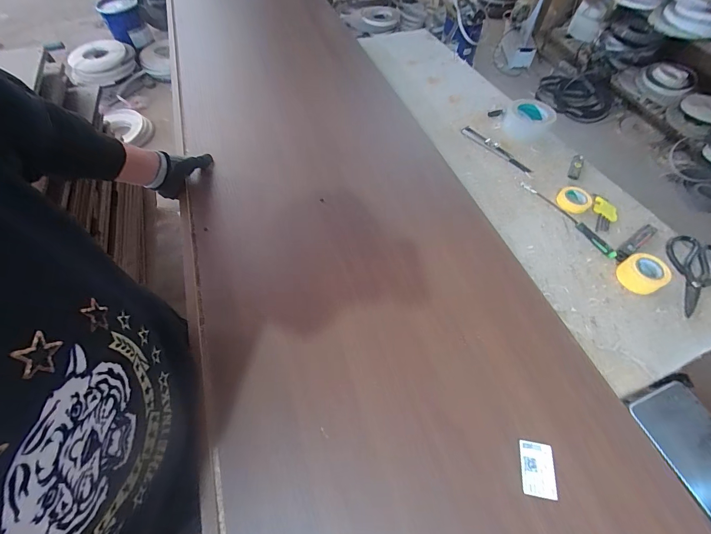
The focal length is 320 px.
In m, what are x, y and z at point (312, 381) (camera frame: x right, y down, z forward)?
(-0.065, 0.174, 0.492)

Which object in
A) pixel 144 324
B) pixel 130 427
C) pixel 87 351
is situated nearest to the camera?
pixel 87 351

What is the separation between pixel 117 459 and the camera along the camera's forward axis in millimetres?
271

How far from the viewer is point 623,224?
25.64 inches

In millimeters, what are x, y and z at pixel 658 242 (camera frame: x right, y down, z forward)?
(582, -46, 619)

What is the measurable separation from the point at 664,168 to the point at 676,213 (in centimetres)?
28.9

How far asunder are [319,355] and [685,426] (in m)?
0.509

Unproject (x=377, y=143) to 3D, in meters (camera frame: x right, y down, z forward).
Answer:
(0.063, -0.357, 0.935)

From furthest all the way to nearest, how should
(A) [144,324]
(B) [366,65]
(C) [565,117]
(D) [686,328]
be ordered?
(C) [565,117] → (B) [366,65] → (D) [686,328] → (A) [144,324]

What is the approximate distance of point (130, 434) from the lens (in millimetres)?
290

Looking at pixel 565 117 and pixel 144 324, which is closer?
pixel 144 324

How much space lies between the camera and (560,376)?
18.45 inches

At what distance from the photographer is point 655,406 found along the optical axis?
0.447m

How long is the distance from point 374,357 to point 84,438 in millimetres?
353

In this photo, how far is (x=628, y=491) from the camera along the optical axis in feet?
1.321

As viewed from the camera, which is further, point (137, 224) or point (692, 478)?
point (137, 224)

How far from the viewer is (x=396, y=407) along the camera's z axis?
480mm

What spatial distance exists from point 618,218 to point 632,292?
0.589ft

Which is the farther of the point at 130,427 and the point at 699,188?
the point at 699,188

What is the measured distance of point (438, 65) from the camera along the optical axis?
3.310ft

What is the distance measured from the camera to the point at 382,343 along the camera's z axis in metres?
0.511

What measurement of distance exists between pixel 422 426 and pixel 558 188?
58.0 centimetres

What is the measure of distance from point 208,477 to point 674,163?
8.954 ft
